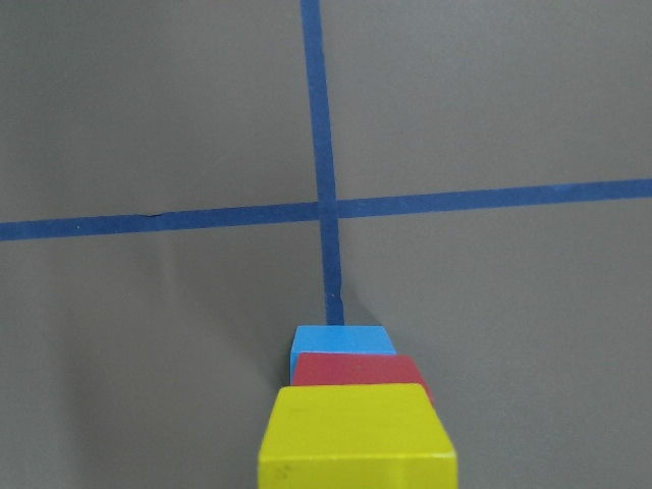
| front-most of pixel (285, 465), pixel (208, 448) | pixel (285, 465) |
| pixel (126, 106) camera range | 0.255 m |
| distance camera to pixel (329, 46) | 0.252 m |
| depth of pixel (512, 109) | 0.255 m |
